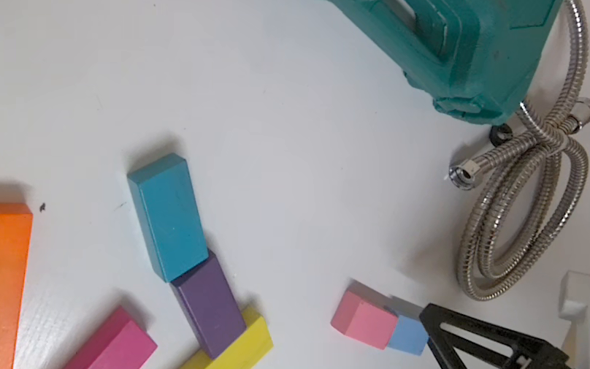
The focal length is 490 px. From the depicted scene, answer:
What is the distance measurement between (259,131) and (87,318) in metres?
0.14

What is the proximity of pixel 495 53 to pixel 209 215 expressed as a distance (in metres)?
0.21

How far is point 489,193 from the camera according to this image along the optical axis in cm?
47.8

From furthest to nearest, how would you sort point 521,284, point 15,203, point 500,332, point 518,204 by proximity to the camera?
point 521,284
point 518,204
point 500,332
point 15,203

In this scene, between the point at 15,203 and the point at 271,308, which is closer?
the point at 15,203

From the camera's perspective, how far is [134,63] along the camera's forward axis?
0.23 meters

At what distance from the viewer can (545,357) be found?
1.307 feet

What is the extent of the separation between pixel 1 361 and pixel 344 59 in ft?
0.84

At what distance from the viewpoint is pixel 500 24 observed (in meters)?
0.34

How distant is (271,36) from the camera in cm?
28.3

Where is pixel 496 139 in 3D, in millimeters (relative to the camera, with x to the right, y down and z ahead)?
(169, -39, 477)

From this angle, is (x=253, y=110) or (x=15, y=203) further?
(x=253, y=110)

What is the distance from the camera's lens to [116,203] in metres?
0.24

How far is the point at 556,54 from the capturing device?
51.1cm

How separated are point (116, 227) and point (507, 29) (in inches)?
10.76

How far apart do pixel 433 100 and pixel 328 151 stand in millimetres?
104

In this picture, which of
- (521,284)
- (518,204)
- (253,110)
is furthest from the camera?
(521,284)

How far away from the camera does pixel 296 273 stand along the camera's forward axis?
1.163ft

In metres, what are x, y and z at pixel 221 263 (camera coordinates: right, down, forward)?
(-0.048, 0.045, 0.303)

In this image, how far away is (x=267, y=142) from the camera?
30.2 cm

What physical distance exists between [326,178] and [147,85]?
0.15 m

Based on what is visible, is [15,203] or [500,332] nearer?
[15,203]

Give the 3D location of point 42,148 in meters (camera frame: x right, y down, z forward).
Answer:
(-0.117, -0.015, 0.206)
